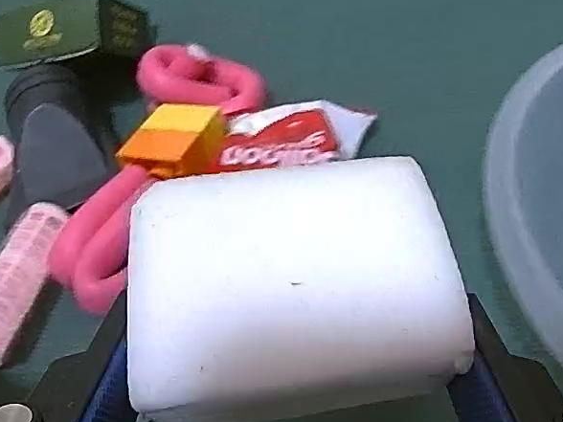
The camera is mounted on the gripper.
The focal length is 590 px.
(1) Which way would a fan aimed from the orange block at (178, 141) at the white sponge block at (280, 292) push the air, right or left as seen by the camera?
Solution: right
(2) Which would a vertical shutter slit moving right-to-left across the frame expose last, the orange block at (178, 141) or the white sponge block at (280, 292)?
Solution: the orange block
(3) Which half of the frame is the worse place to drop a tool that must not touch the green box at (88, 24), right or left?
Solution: left
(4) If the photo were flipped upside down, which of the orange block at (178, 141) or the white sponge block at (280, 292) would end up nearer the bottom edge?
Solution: the orange block
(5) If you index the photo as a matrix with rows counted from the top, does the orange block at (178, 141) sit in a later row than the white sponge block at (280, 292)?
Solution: no
